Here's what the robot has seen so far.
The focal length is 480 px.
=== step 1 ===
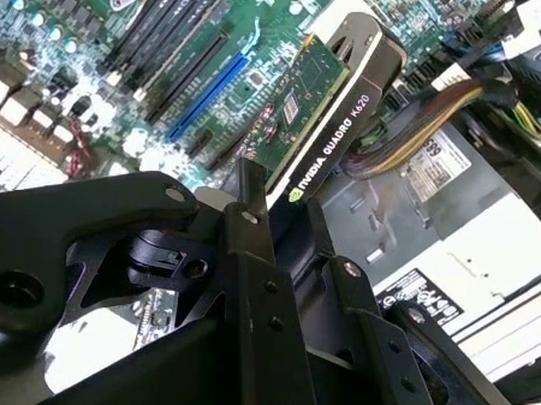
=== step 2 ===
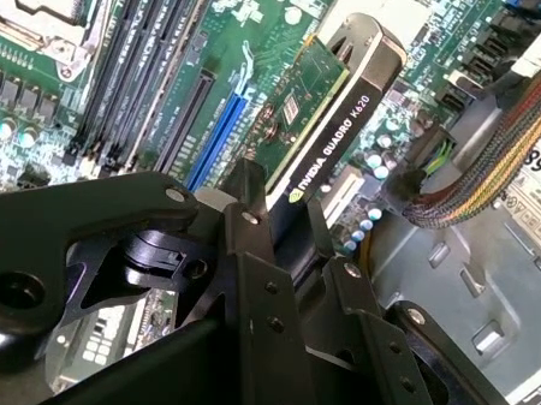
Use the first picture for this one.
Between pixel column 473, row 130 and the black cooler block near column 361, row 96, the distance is 19.6 cm.
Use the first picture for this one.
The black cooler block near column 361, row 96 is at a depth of 13.7 cm.
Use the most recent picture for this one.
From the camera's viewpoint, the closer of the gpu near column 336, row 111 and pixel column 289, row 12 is the gpu near column 336, row 111.
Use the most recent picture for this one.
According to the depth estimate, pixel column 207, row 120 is 27.0 cm from the camera.
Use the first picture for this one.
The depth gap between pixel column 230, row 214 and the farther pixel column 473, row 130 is 19.0 cm.
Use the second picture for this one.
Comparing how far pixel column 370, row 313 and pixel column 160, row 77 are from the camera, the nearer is pixel column 370, row 313.
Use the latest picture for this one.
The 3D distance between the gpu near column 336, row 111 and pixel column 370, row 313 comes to 5.3 cm.
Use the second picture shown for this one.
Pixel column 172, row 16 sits 24.1 cm from the camera.
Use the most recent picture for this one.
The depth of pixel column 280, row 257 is 14.2 cm.
